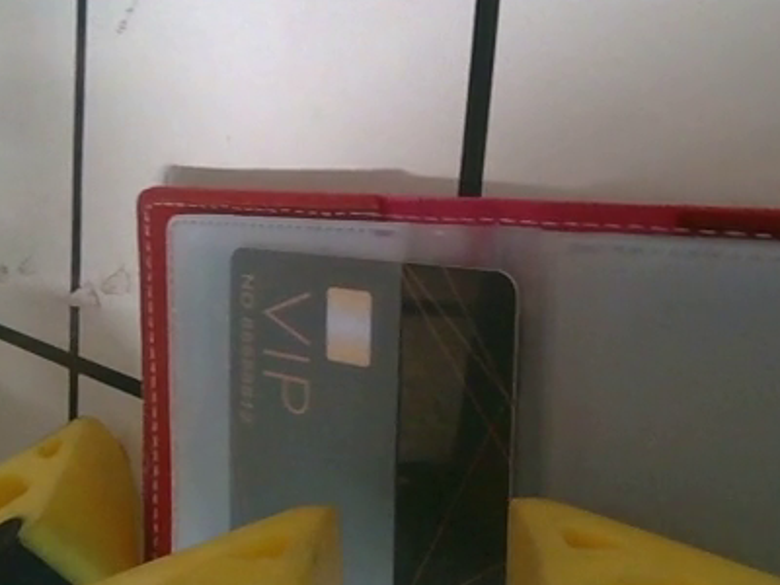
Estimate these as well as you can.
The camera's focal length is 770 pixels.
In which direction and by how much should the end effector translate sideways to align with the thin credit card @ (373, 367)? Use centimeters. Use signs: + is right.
-0.7
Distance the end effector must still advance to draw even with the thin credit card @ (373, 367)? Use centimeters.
2.9
